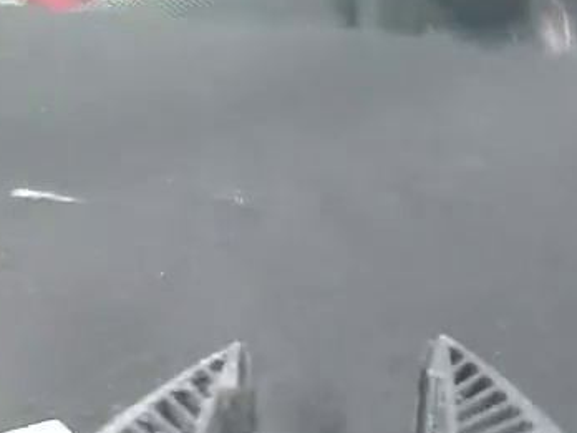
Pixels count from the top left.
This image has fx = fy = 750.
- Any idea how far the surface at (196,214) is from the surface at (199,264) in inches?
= 1.2
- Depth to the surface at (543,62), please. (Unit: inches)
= 15.0
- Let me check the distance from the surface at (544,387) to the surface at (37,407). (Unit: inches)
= 7.1
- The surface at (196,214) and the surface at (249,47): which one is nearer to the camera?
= surface at (196,214)
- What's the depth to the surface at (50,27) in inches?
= 18.0
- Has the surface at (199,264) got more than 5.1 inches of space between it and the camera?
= yep
